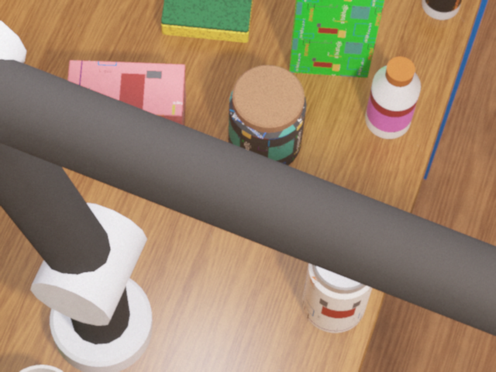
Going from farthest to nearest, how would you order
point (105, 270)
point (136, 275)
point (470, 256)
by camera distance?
point (136, 275)
point (105, 270)
point (470, 256)

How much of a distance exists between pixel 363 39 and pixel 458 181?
1.089 metres

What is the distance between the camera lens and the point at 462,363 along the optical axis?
232.6 cm

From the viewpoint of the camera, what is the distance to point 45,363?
4.440ft

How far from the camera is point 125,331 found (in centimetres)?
133.4

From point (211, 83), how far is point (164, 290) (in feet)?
0.842

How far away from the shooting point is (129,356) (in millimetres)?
1326

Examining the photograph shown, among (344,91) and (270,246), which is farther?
(344,91)

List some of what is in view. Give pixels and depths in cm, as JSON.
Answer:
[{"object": "bottle", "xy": [393, 98], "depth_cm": 140.4}]

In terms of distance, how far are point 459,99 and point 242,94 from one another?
1.258 m

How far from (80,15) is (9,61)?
0.590 meters

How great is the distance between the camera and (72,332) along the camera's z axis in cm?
133.2

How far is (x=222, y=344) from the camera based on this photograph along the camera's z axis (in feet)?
4.486

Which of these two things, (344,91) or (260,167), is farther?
(344,91)

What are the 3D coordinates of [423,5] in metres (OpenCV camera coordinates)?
(0.206, -0.212, 1.550)

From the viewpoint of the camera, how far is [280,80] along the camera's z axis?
1.382m

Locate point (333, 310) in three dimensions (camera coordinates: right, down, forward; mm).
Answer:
(85, 124, 1311)

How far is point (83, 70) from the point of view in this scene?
1.414 meters
